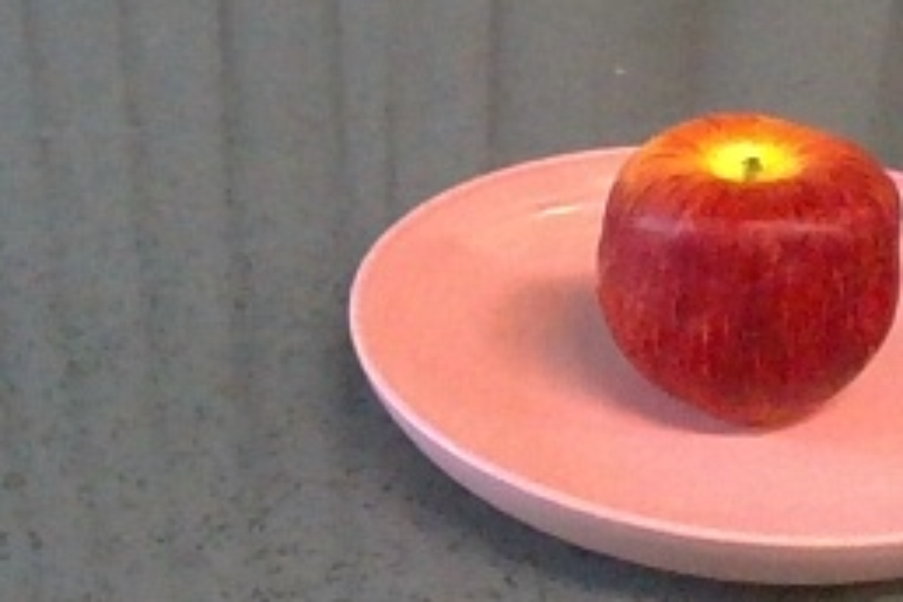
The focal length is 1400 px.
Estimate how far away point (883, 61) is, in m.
0.607
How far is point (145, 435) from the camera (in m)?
0.336
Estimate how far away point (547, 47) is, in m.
0.612
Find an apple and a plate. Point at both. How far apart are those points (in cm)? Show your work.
Apple: at (747, 271), depth ~ 30.4 cm
Plate: at (477, 348), depth ~ 36.3 cm
Offset across the image ~ 6.3 cm
Depth offset = 36.3 - 30.4 = 5.9 cm
Distance = sqrt(offset across the image**2 + depth offset**2) = sqrt(6.3**2 + 5.9**2) = 8.6 cm
